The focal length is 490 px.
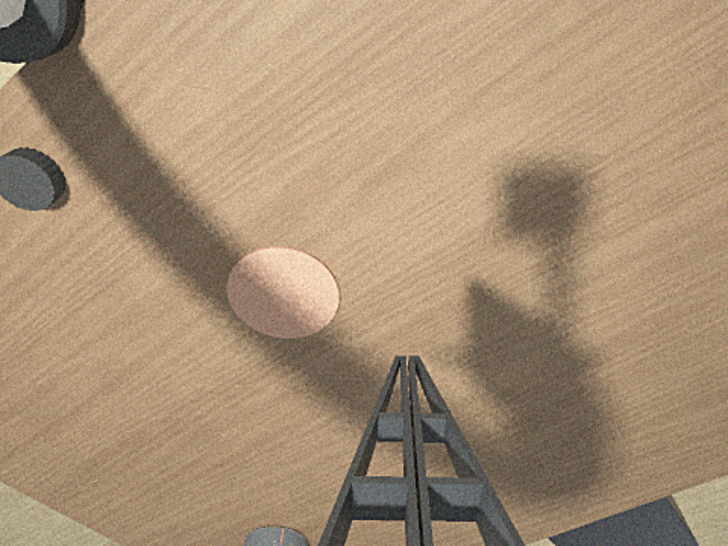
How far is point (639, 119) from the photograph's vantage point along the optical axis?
347 millimetres

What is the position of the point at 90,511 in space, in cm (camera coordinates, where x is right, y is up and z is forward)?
(-34.5, -30.2, 63.6)

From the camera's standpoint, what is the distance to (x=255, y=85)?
13.54 inches

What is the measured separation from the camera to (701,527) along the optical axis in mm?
1952

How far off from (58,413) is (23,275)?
0.585 feet

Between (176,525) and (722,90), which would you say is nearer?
(722,90)

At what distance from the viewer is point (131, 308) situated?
1.491 ft

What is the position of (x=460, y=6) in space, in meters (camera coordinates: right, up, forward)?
(0.062, 0.171, 0.313)

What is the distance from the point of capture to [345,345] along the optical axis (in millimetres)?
473

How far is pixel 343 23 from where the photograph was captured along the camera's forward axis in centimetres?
32.1

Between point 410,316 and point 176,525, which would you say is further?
point 176,525

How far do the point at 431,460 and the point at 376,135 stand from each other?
0.386 metres

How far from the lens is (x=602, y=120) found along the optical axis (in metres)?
0.349

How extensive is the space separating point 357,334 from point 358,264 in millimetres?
78

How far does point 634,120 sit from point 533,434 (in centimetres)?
34.8

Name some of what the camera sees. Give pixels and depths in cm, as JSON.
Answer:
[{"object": "coaster", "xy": [282, 291], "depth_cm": 43.5}, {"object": "cap", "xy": [28, 179], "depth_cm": 37.0}]

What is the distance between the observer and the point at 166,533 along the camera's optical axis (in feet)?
2.167
